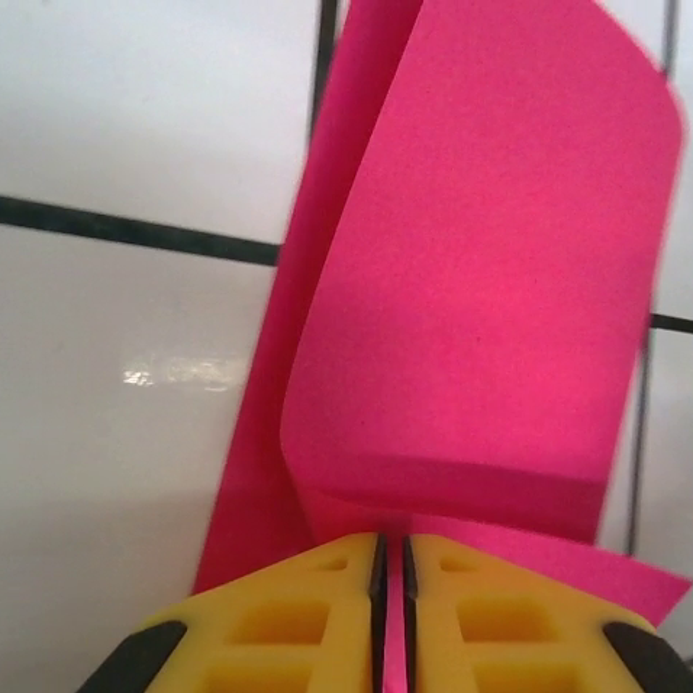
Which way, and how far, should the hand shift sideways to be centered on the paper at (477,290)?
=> right: 1.7 centimetres
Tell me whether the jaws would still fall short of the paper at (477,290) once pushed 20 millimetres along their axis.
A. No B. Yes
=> B
